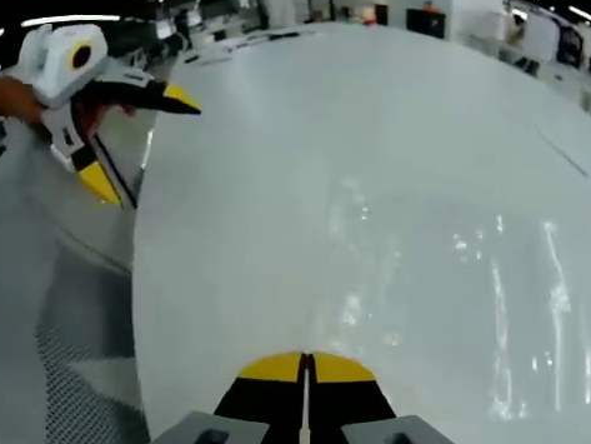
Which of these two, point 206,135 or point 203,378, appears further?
point 206,135

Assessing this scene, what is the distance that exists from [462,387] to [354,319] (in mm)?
82

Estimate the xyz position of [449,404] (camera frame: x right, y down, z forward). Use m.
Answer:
(0.084, 0.102, 0.102)

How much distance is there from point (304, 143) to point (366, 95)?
0.561 feet

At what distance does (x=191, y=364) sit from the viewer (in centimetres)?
13.8

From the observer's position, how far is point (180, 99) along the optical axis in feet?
0.754

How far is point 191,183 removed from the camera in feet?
0.852

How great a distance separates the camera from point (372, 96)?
363 mm

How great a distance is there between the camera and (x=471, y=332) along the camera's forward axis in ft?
0.420

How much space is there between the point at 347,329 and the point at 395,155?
186 millimetres

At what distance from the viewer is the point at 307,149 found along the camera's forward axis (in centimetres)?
27.4

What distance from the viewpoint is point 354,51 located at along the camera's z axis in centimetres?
59.7

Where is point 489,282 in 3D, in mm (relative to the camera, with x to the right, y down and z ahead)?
(137, 43, 147)

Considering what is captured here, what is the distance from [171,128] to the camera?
370mm

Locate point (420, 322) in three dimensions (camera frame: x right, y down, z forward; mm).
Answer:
(76, 61, 140)

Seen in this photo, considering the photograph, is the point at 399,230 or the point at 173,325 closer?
the point at 173,325

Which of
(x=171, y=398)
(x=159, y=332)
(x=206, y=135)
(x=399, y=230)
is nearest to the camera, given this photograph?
(x=171, y=398)

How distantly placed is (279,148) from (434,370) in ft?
0.827

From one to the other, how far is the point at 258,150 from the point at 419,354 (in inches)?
9.75

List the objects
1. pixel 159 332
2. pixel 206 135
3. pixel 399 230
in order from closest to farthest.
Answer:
pixel 159 332
pixel 399 230
pixel 206 135

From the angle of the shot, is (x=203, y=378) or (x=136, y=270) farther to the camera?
(x=136, y=270)

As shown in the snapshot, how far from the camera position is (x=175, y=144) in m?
0.326

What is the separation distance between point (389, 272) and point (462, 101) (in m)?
0.369
